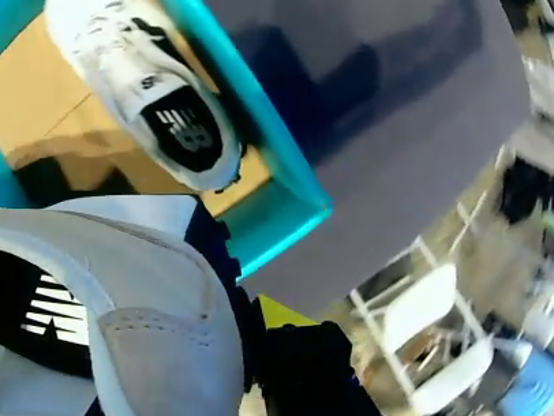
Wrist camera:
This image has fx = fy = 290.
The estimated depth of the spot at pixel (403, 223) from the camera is 43.5 cm.
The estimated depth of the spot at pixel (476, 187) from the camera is 153.6 cm.
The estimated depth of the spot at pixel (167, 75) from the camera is 19.3 cm.
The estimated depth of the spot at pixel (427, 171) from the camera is 41.9 cm.
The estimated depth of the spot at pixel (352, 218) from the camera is 40.5 cm.
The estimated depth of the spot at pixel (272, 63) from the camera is 31.0 cm.
